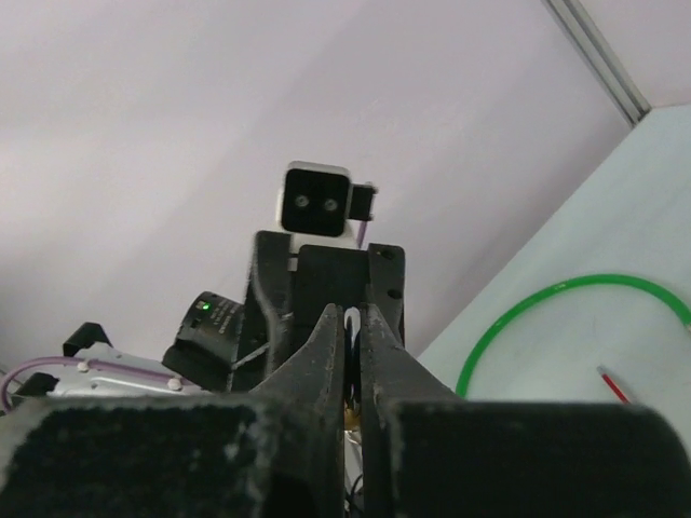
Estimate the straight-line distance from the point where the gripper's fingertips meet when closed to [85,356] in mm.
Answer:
375

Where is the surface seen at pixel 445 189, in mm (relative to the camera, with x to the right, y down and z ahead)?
(169, -117, 782)

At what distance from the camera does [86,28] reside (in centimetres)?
63.8

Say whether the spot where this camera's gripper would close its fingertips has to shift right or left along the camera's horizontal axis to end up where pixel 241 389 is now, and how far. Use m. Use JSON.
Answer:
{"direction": "left", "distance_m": 0.052}

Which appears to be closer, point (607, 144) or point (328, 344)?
point (328, 344)

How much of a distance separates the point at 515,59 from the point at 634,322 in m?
0.477

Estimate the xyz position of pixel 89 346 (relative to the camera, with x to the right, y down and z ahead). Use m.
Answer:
(-0.242, 0.083, 0.441)

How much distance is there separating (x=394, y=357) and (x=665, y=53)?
800mm

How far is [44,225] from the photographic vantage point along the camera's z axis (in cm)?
68.2

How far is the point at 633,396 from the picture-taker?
0.435 m

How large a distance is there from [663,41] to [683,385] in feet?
1.697

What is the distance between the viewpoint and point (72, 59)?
2.112 feet

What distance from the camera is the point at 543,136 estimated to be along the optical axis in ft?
2.604

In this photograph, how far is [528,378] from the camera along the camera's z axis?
21.68 inches

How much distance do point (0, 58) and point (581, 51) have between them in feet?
2.868

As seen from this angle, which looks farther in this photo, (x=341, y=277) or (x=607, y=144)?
(x=607, y=144)

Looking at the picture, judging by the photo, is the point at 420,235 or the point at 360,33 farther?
the point at 420,235

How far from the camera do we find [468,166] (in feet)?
2.562

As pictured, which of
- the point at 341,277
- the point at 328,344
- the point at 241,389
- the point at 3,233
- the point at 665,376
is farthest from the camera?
the point at 3,233

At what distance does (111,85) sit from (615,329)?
723mm

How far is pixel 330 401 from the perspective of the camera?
7.8 centimetres

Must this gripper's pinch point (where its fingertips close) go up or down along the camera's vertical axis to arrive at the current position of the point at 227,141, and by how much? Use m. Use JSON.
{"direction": "up", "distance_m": 0.194}

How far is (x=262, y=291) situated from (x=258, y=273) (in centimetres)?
1.3

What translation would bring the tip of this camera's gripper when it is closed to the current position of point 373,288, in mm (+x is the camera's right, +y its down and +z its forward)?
(12, -2, 92)

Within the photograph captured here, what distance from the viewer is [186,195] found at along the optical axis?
0.708 metres

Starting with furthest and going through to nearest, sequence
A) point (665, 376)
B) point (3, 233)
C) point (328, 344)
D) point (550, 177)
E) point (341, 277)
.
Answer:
point (550, 177) > point (3, 233) > point (665, 376) > point (341, 277) > point (328, 344)

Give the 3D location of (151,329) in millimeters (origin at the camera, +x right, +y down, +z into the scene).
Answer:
(-308, 112, 742)
